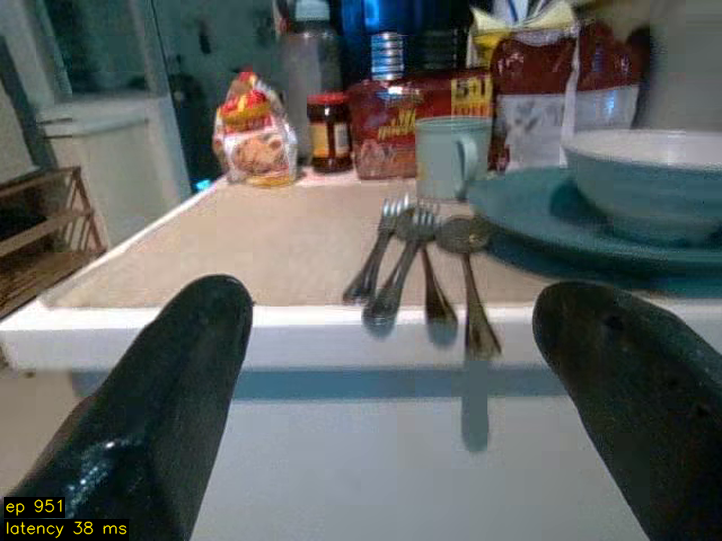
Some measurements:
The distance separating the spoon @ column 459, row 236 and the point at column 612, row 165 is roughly 12 centimeters.
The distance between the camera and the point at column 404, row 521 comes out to 36 centimeters.
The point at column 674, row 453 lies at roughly 7 centimeters from the camera.
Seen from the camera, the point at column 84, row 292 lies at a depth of 33 centimeters.
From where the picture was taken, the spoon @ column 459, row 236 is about 37 centimeters away.
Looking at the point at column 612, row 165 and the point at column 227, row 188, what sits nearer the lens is the point at column 612, row 165.
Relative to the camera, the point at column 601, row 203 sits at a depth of 32 centimeters.
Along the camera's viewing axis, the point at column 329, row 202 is 51 centimeters out.
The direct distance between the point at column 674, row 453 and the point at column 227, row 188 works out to 58 centimeters.
